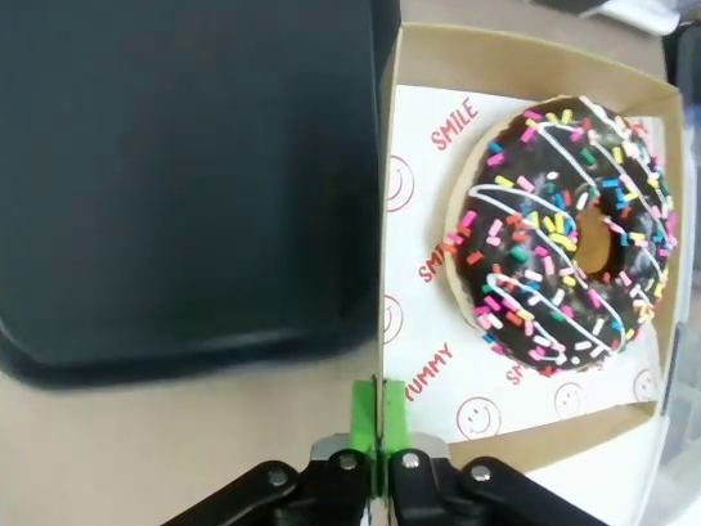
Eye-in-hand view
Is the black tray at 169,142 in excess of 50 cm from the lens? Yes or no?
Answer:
No
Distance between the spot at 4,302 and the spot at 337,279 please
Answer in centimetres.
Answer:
17.8 cm
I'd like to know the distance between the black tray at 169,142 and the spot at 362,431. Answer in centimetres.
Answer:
17.4 cm
